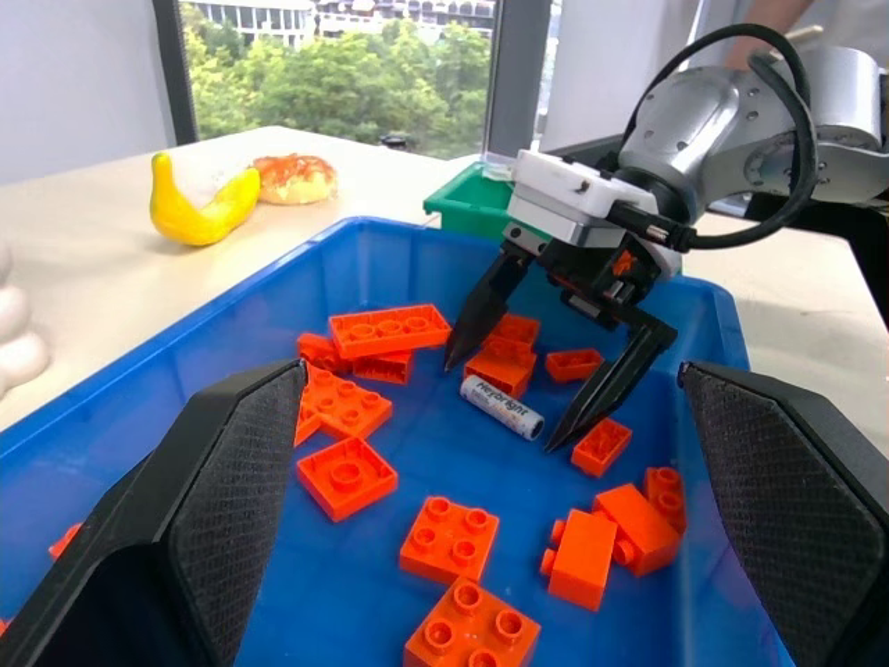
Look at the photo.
Wedging a spacer between the silvery battery @ (x=486, y=396) and the long orange block @ (x=646, y=548), should it be placed just left or right of the long orange block @ (x=646, y=548) in the image?
Answer: left
If the long orange block @ (x=646, y=548)'s image x-coordinate (increasing rightward) were mistakenly reported using the square orange plastic block @ (x=446, y=548)'s, would the value be too small or too large?
Answer: too small
Sweeping upward from the bottom border of the picture, would the silvery battery @ (x=486, y=396) be reached after the long orange block @ (x=646, y=548)?
Answer: yes
If the gripper ignored the item closer to the image's top edge, which of the long orange block @ (x=646, y=548) or the silvery battery @ (x=486, y=396) would it pick?
Answer: the long orange block
